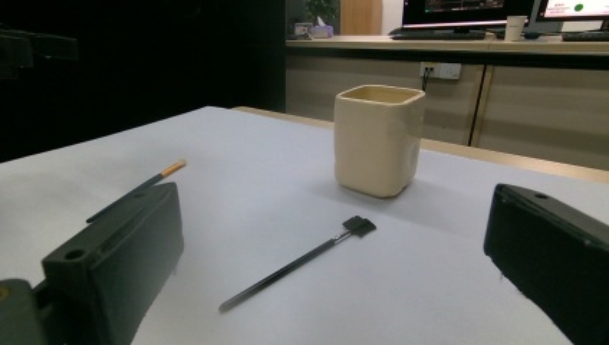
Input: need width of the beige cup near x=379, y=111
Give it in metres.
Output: approximately 0.092 metres
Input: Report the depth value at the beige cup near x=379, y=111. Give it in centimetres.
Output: approximately 30.7 centimetres
